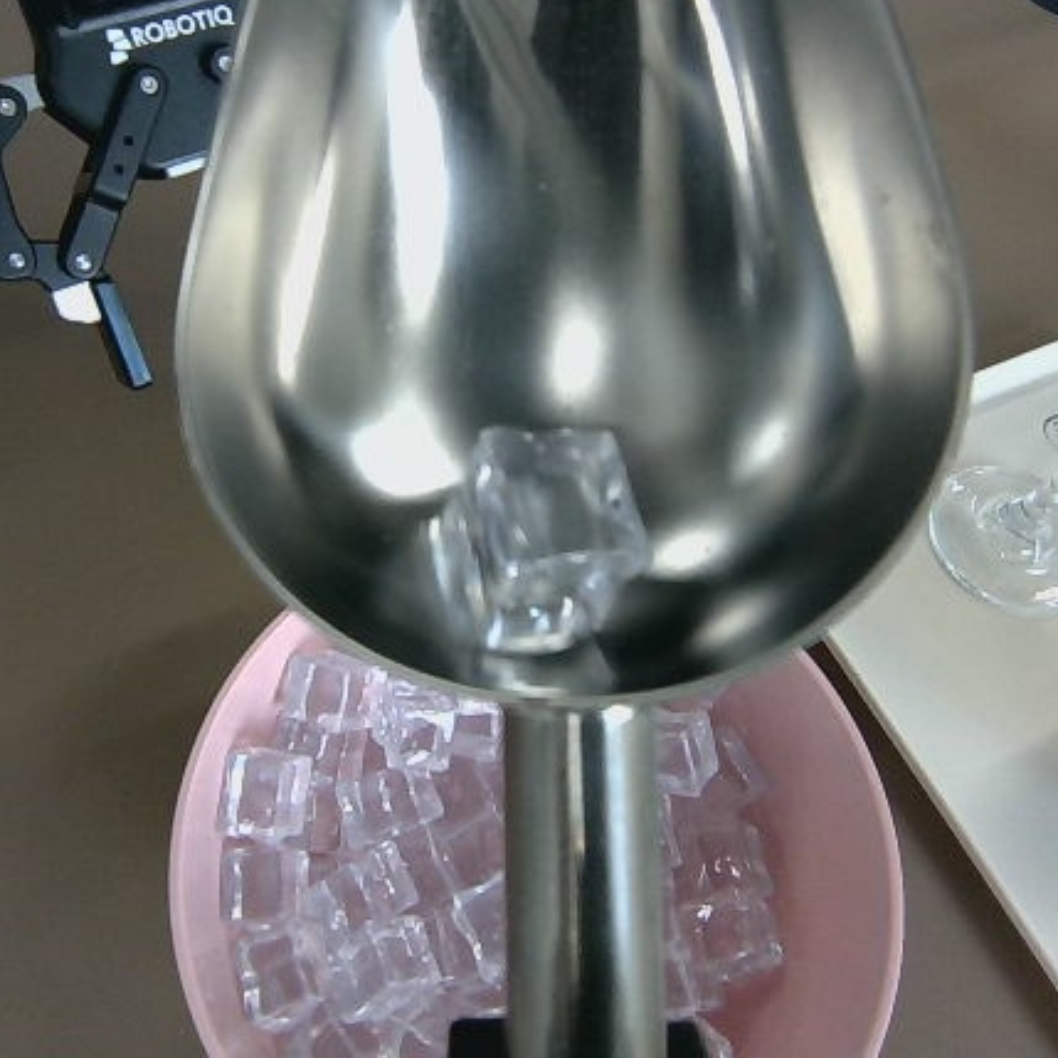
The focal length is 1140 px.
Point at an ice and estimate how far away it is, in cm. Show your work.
Location: (262, 792)
Opposite edges: (260, 840), (271, 749)
Size in the image = √((271 − 260)² + (840 − 749)²) = 92 px
True size ≈ 2.6 cm
Distance = focal length × true size ÷ size in the image = 1140 × 2.6 ÷ 92 = 32.2 cm
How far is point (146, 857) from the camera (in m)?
0.392
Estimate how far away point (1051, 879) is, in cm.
41.0
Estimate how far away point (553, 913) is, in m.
0.122
